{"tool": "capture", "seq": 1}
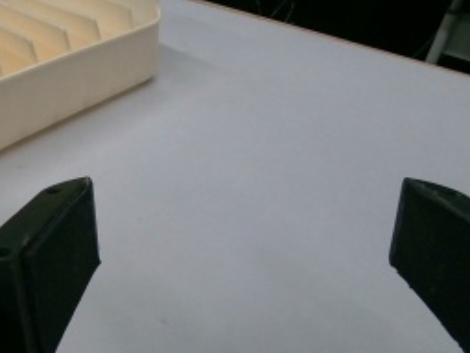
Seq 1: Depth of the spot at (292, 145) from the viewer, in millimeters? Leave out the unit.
276
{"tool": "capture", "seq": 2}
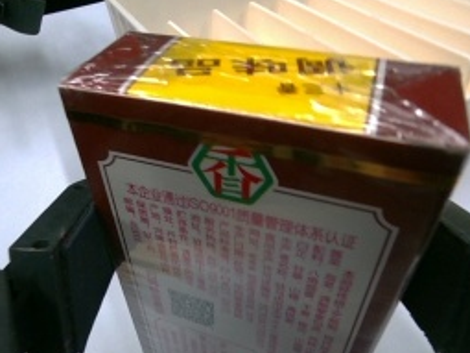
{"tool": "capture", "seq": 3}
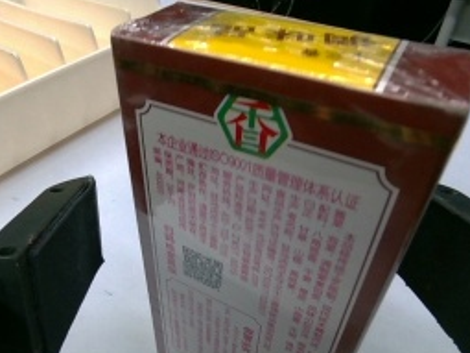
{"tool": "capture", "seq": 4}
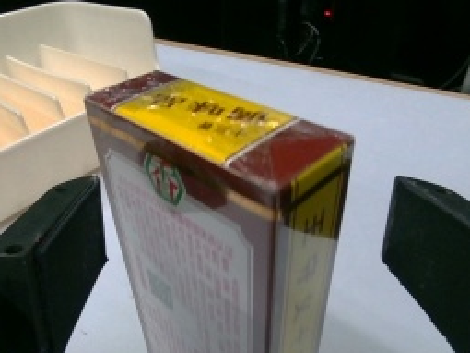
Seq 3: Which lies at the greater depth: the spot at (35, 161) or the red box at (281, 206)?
spot at (35, 161)
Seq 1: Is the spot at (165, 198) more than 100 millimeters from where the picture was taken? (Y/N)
Y
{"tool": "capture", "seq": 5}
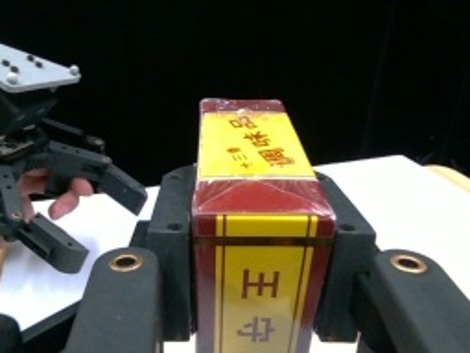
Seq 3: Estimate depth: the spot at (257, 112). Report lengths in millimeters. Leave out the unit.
76
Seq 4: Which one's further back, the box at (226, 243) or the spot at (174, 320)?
spot at (174, 320)
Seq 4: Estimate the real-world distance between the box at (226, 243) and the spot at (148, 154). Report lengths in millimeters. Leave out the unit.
22
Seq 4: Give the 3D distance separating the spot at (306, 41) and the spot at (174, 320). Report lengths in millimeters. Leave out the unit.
1932
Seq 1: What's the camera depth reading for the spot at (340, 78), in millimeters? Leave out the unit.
355
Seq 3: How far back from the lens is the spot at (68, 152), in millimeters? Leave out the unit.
239
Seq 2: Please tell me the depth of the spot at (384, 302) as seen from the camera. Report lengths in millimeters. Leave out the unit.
62
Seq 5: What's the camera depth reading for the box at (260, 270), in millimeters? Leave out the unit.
80
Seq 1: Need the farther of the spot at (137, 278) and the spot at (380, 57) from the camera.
spot at (380, 57)
